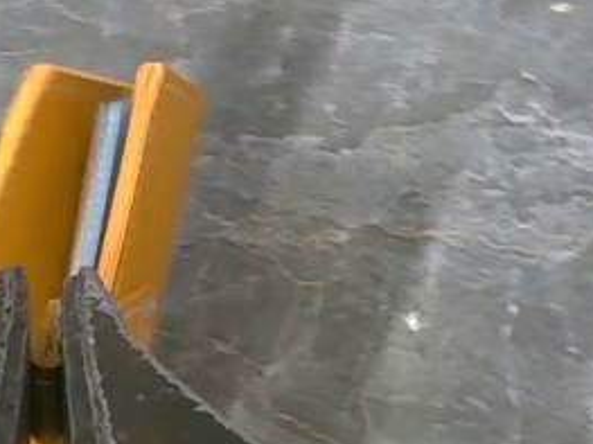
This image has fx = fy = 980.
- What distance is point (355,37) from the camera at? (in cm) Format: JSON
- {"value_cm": 24.4}
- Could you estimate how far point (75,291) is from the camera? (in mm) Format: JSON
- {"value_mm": 128}
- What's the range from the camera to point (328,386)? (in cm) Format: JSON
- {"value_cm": 22.7}
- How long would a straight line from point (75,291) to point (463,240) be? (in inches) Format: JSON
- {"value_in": 4.6}
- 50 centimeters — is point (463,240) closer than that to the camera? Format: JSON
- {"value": true}
